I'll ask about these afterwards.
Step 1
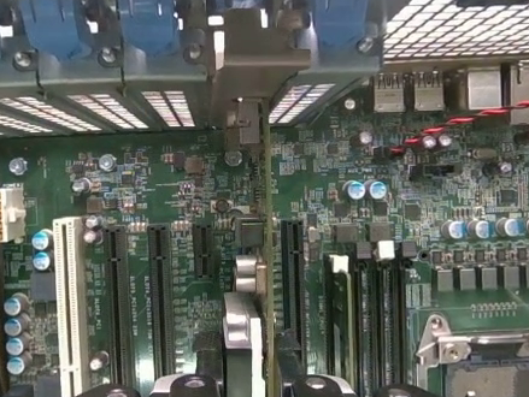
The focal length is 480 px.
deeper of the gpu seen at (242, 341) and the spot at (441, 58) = The spot at (441, 58)
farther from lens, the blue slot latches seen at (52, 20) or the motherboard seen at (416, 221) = The motherboard
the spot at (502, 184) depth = 234 millimeters
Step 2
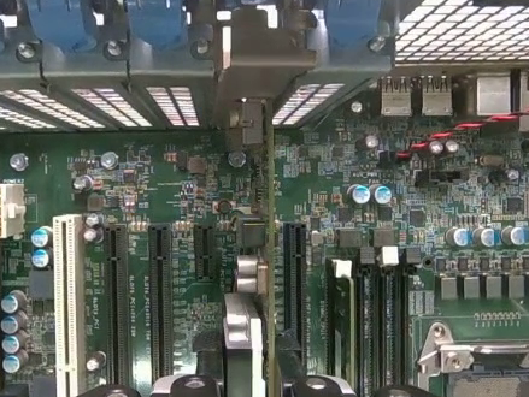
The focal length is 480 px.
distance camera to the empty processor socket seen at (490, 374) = 229 millimeters
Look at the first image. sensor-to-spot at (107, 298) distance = 216 millimeters
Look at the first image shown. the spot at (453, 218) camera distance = 232 millimeters
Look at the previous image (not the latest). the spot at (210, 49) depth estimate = 112 millimeters
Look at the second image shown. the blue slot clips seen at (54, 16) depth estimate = 92 millimeters
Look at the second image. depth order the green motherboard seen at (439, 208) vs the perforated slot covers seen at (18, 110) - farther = The green motherboard
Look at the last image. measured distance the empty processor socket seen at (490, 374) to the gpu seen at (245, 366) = 152 millimeters
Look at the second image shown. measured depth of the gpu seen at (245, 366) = 131 millimeters
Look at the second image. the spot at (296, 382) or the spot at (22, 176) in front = The spot at (296, 382)
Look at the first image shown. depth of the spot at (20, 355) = 209 millimeters
